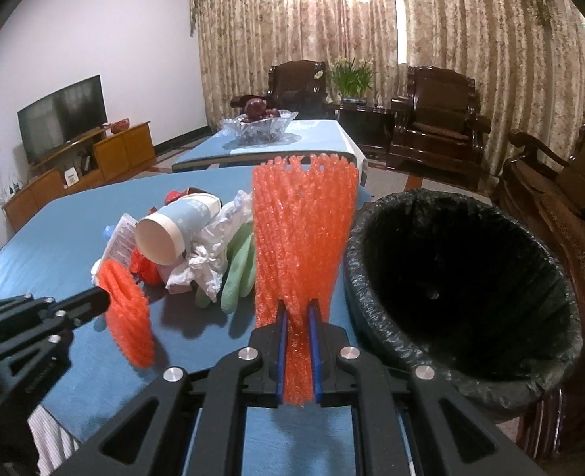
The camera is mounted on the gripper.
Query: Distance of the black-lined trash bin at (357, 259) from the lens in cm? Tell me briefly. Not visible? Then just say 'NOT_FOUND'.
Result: Looks like 23.9 cm.
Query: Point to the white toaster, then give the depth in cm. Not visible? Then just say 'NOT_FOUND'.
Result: NOT_FOUND
